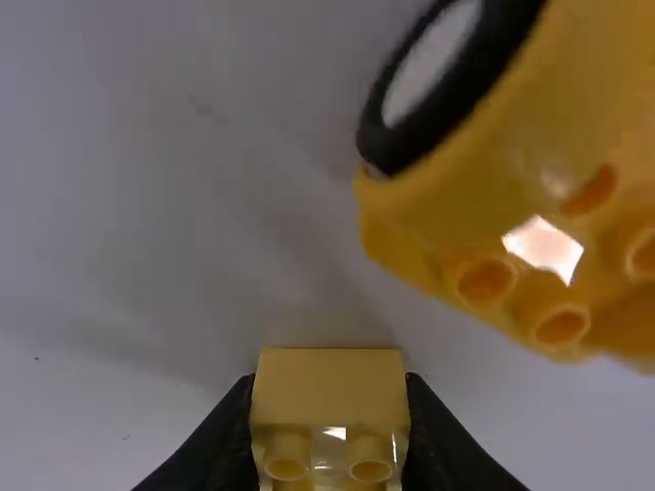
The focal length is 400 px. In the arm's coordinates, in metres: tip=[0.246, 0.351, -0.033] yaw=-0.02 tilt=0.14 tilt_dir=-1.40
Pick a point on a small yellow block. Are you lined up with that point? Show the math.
Small yellow block: pixel (328, 395)
Going straight down, the gripper lands at: (331, 397)
Error right in the image ≈ 0.000 m
Error up in the image ≈ 0.013 m
Image right, in the arm's axes = (cos(yaw), sin(yaw)) = (cos(-0.02), sin(-0.02)) = (1.000, -0.020)
Image up, in the arm's axes = (-sin(yaw), cos(yaw)) = (0.020, 1.000)
Move = error right * image right + error up * image up = 0.000 * (1.000, -0.020) + 0.013 * (0.020, 1.000) = (0.000, 0.013) m
Target = tip + move = (0.246, 0.351) + (0.000, 0.013) = (0.246, 0.364) m
Distance to move = sqrt(0.000^2 + 0.013^2) = 0.013 m
Lined up (within 0.02 m)? 0.013 < 0.02, so yes
